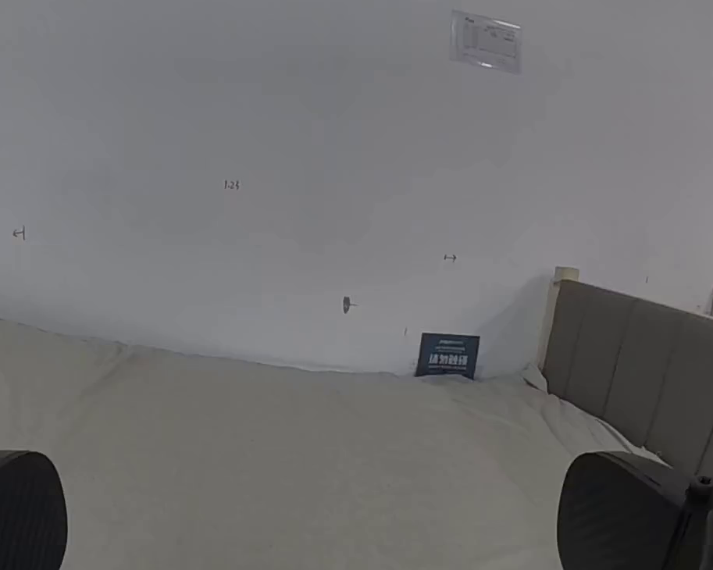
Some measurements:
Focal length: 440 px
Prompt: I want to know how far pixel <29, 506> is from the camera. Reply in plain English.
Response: It's roughly 2.7 inches from the lens.

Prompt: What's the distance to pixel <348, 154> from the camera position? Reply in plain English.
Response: It's 44.8 inches away.

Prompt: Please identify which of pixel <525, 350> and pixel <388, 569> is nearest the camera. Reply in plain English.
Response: Pixel <388, 569> is closer to the camera.

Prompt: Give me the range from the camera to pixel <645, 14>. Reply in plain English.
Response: Somewhere near 46.8 inches.

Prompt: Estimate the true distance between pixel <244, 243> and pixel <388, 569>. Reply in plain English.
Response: Roughly 34.4 inches.

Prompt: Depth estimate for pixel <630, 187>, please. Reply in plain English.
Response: Somewhere near 49.9 inches.

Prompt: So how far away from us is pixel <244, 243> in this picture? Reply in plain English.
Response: Looks like 44.7 inches.

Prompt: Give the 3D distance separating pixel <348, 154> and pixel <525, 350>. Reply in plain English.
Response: Roughly 30.6 inches in a straight line.

